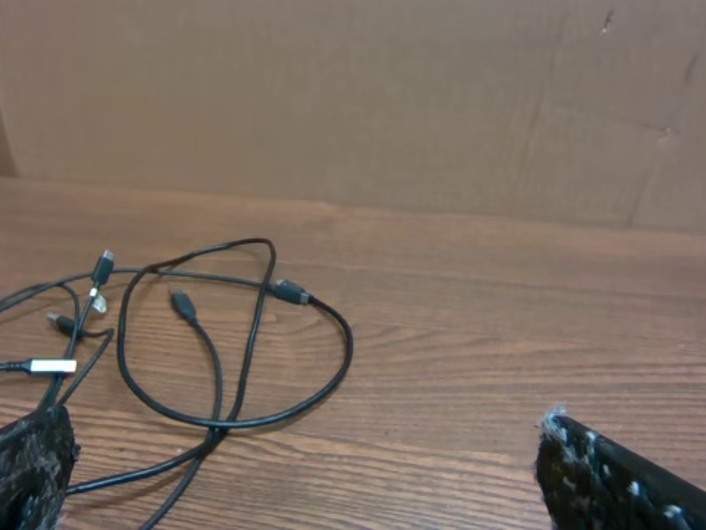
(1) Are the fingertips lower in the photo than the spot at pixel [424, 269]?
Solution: Yes.
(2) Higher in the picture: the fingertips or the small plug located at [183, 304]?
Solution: In the picture, the small plug located at [183, 304] appears higher than the fingertips.
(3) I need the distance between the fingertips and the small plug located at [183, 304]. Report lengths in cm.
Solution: About 32.5 cm from the small plug located at [183, 304].
